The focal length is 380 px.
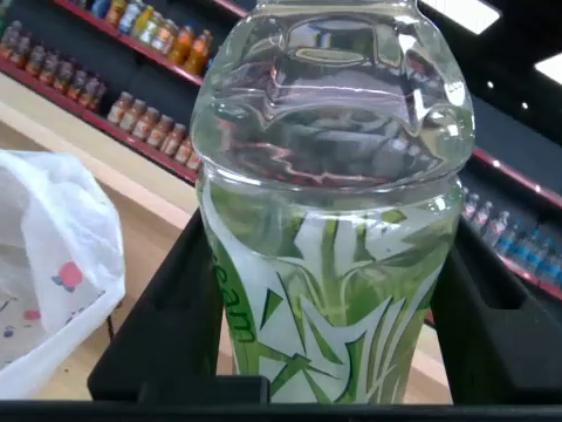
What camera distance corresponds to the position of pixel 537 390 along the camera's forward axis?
64 mm

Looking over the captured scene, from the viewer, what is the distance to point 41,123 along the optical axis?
45.8 centimetres

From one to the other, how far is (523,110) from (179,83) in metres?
1.82

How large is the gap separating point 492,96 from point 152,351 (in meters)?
2.40

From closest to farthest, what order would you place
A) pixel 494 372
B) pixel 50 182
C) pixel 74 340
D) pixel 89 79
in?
pixel 494 372
pixel 74 340
pixel 50 182
pixel 89 79

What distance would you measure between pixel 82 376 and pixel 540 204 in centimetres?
224.0

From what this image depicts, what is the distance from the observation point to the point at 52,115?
53.4 cm

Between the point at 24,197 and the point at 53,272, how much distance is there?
8.0 centimetres

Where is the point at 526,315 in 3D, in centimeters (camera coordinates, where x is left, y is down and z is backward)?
(-5.1, 2.2, -7.8)

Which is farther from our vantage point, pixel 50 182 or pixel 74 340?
pixel 50 182

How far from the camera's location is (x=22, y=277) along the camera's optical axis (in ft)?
1.50

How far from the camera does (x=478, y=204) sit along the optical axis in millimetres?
1994

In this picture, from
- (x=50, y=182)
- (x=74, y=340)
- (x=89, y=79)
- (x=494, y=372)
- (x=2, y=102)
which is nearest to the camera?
(x=494, y=372)

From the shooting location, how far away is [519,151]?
201.6cm

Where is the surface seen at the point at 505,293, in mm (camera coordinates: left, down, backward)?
(-51, 19, -86)

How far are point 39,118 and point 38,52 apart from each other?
1629 mm

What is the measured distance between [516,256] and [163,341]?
2320mm

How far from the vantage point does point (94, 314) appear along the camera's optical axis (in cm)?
30.0

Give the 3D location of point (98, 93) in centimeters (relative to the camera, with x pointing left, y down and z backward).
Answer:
(87.0, -56.6, -188.6)

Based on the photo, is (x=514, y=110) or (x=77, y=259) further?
(x=514, y=110)

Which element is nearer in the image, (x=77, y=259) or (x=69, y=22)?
(x=77, y=259)

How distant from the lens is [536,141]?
2002 mm

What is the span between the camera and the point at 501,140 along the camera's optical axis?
2.03 metres
